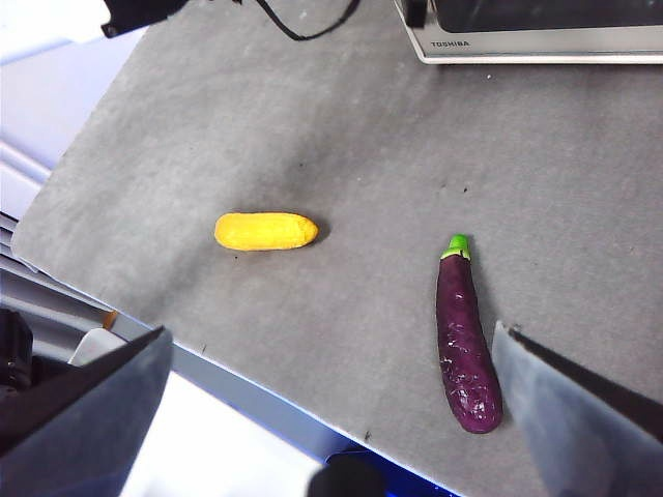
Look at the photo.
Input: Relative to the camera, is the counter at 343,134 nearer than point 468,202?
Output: No
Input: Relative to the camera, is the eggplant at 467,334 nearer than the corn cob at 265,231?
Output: Yes
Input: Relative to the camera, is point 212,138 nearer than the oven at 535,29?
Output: No
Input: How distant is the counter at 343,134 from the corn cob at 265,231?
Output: I get 15.9 centimeters.
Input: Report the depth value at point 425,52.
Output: Looks like 50.2 centimeters.
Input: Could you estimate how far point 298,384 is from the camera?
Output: Around 45.1 centimeters.
